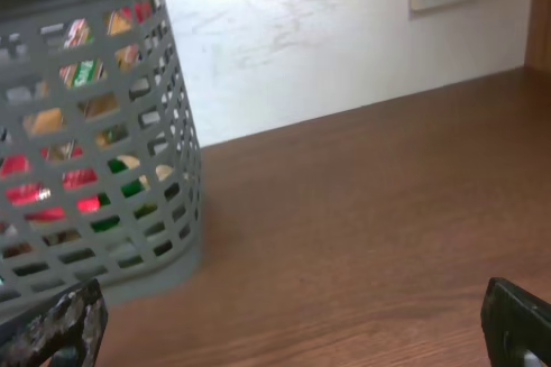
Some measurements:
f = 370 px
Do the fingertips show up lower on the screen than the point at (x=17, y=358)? No.
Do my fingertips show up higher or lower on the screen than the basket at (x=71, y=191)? In the photo, the fingertips appear lower than the basket at (x=71, y=191).
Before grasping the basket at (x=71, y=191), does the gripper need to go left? Yes
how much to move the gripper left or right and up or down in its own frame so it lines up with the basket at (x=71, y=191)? Go 16.3cm to the left and 5.5cm down.
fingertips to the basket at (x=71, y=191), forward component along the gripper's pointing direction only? 15.5cm or so.
